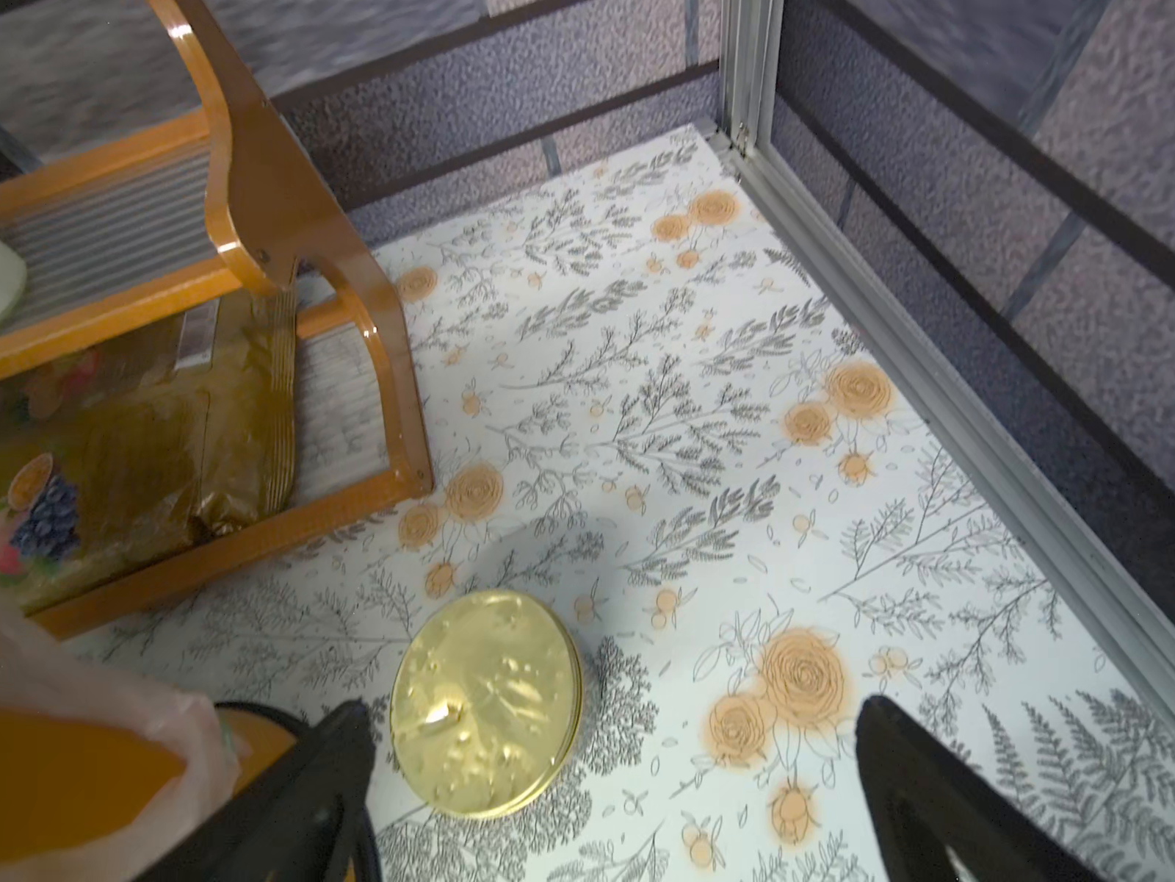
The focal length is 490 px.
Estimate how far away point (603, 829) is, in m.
0.24
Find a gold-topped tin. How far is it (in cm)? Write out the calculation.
Pixel: (484, 703)
Edge pixels: (393, 689), (579, 720)
Apparent size = √((579 - 393)² + (720 - 689)²) = 189 px
Actual size ≈ 8.4 cm
Depth = focal length × actual size / apparent size = 490 × 8.4 / 189 = 21.8 cm
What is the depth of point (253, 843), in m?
0.07
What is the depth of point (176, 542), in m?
0.31
